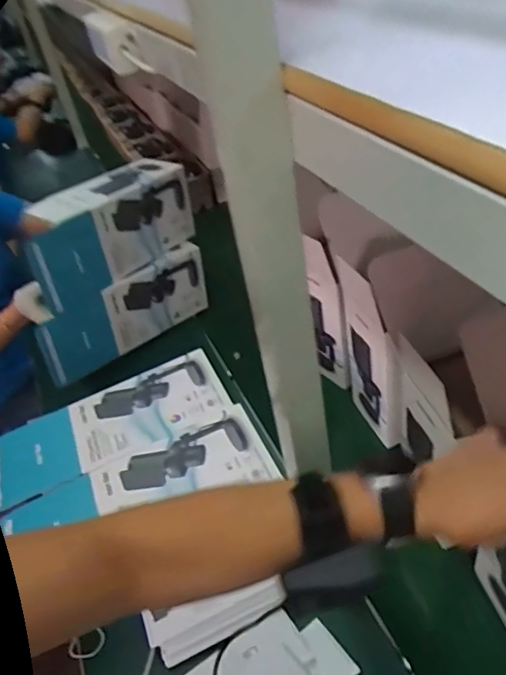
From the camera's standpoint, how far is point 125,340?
1089 mm

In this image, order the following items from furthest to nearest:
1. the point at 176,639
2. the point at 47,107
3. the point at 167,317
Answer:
the point at 47,107 → the point at 167,317 → the point at 176,639

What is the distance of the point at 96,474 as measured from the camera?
2.447ft

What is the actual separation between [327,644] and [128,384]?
0.47 meters

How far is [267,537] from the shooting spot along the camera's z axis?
39.2 centimetres

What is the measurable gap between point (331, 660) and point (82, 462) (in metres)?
0.41

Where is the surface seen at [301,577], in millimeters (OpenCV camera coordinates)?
(34, 165, 369)

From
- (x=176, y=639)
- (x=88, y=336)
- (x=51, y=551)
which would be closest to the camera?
(x=51, y=551)

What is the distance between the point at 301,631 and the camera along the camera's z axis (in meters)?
0.64

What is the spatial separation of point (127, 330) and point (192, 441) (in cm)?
39.9

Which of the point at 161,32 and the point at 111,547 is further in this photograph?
the point at 161,32

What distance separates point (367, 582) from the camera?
1.168 feet

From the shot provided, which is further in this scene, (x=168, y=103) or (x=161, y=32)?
(x=168, y=103)

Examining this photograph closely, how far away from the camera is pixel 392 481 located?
39.1 cm

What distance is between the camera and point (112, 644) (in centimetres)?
68.2

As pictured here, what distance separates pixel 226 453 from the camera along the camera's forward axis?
0.74 metres

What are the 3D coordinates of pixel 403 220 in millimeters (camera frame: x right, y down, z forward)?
(79, -62, 283)

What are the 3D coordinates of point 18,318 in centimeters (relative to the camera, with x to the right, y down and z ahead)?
(-45.4, -3.6, 103.9)

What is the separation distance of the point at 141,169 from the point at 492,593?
94.3cm

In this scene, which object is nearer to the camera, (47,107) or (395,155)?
(395,155)

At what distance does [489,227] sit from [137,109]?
2.20 m

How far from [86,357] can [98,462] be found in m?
0.33

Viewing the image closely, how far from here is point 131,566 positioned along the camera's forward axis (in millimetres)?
372
